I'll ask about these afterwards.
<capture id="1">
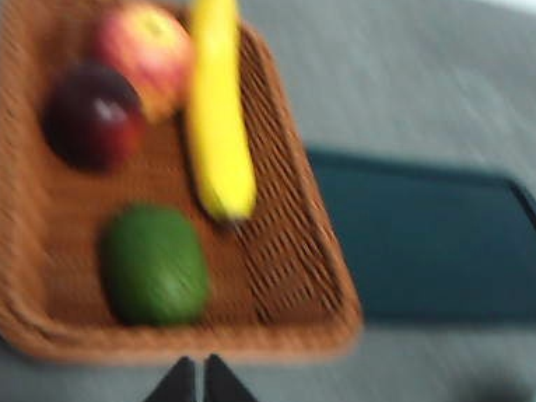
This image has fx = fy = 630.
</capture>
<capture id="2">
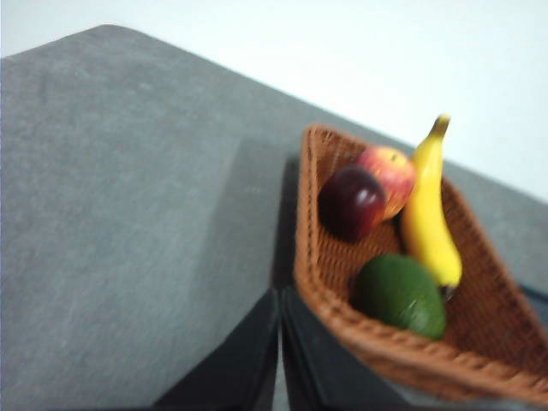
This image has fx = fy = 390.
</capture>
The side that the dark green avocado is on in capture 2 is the right.
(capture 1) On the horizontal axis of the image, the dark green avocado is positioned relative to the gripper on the left.
